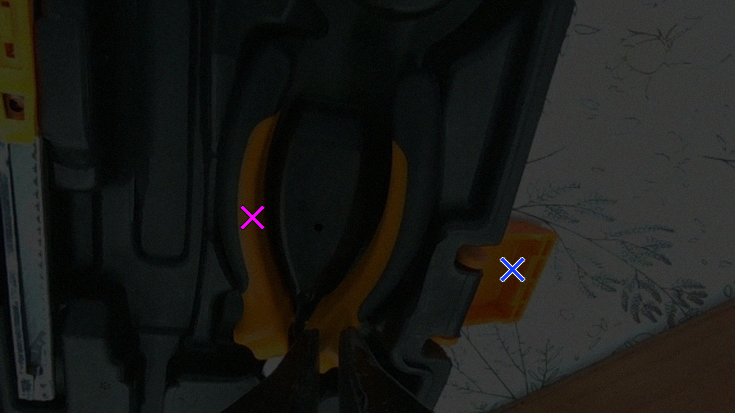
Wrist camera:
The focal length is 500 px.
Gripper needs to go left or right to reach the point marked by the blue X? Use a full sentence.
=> To reach the point marked by the blue X, the hand has to go right.
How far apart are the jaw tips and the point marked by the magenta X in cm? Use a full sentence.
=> The Euclidean distance from the gripper fingertips to the point marked by the magenta X is 4.2 cm.
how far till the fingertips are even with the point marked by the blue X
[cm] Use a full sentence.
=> In the gripper's forward direction, the gap from the tips to the point marked by the blue X measures 3.4 cm.
